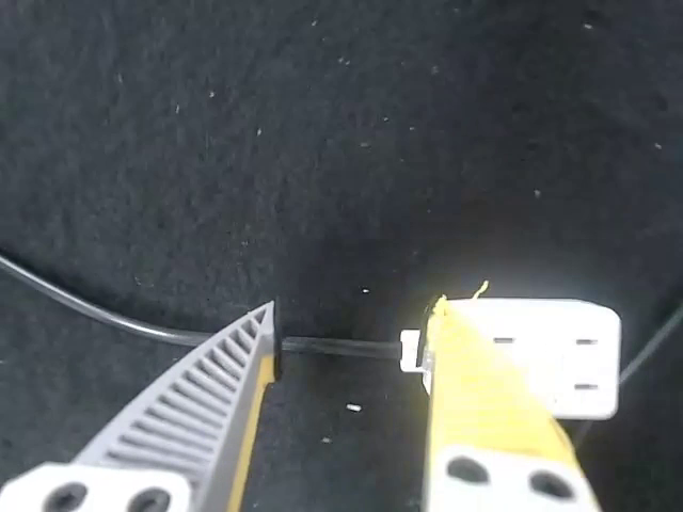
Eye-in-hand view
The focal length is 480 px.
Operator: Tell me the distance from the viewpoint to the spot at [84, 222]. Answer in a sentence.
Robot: I'd estimate 141 mm.
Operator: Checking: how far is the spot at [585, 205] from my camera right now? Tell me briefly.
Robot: 153 mm, roughly.
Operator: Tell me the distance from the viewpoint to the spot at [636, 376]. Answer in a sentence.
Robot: I'd estimate 152 mm.
